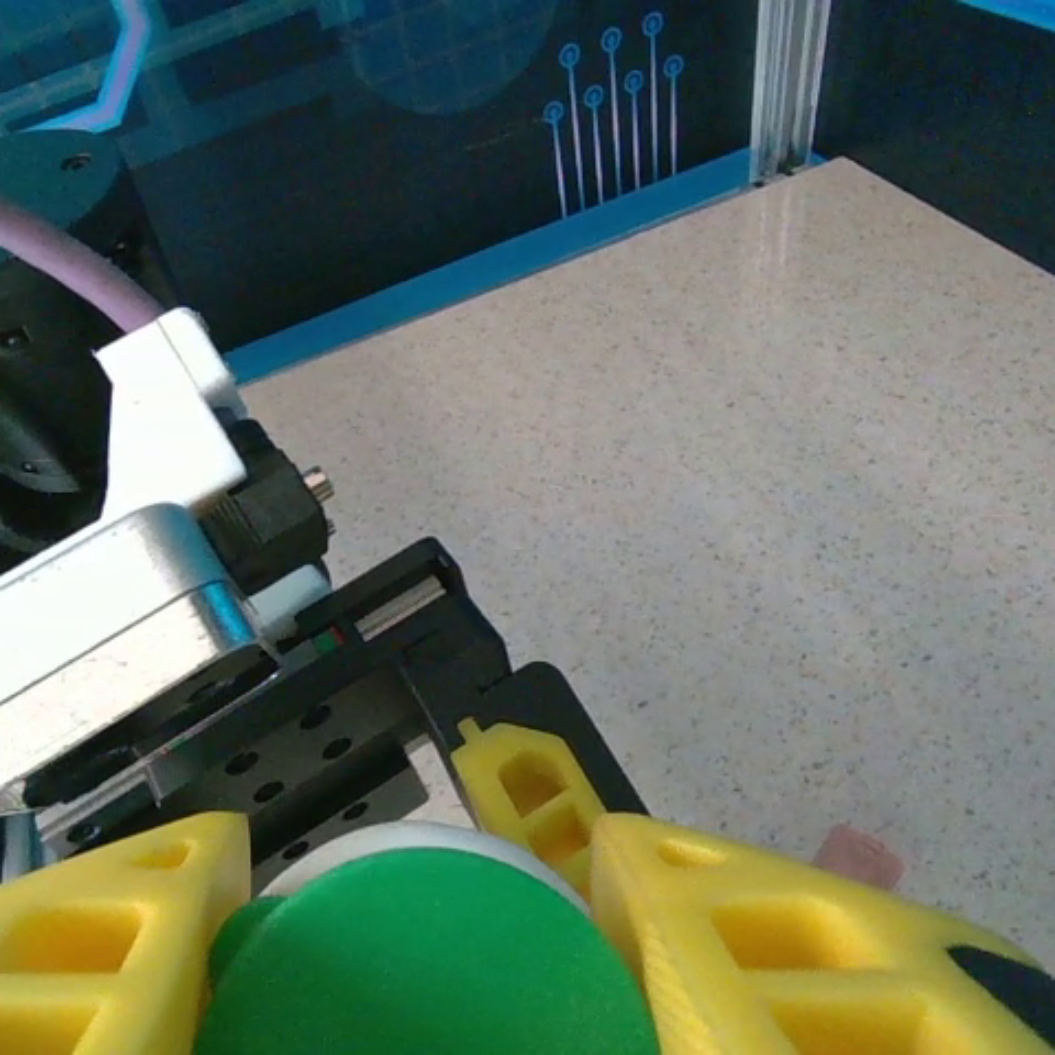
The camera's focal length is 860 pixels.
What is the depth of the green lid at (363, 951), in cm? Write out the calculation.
True span ≈ 3.4 cm
Opposite edges: (214, 951), (614, 951)
Span in the image = 614 - 214 = 400 px
Depth = focal length * true span / span in the image = 860 * 3.4 / 400 = 7.3 cm
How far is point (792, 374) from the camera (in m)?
0.577
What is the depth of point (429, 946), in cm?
7.1
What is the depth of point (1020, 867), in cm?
35.9
